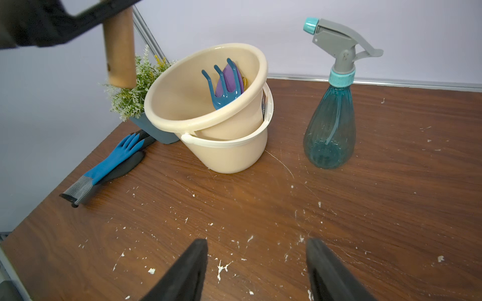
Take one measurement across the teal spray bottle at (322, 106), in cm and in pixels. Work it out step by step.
Physical span ≈ 20.1 cm
Opposite edges: (307, 157), (347, 27)
Span in pixels = √((347 - 307)² + (157 - 27)²) = 136 px
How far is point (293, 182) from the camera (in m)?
0.351
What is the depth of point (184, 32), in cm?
60.5
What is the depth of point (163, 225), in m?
0.359
